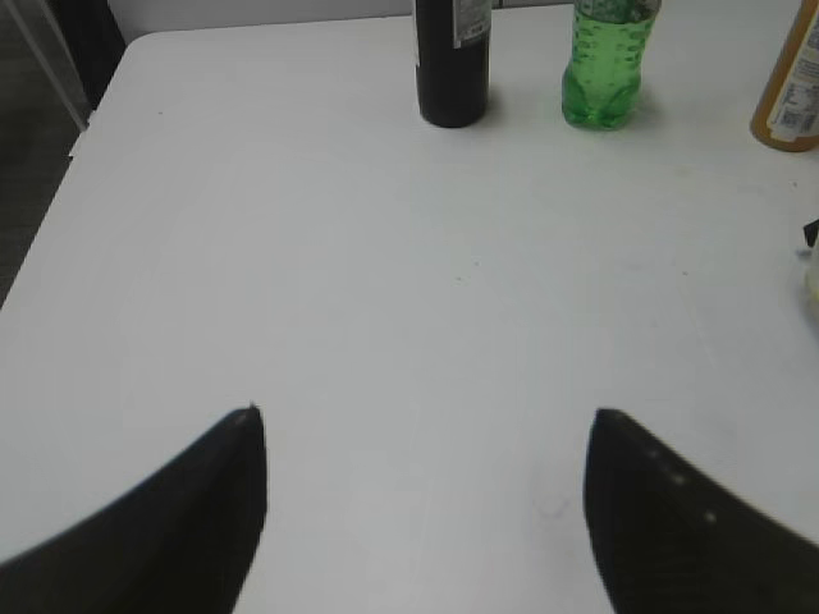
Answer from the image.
- How far above or below the gripper's pointing line is the bottle at 451,26 in the wrist camera image?
(A) up 9.2 cm
(B) down 9.2 cm
- A
- Align with the bottle at 451,26: left or right?
(A) right
(B) left
- A
- How far does the TCP still need to travel forward to reach the level of the bottle at 451,26?
(A) 56.7 cm
(B) 40.3 cm
(C) 79.9 cm
- B
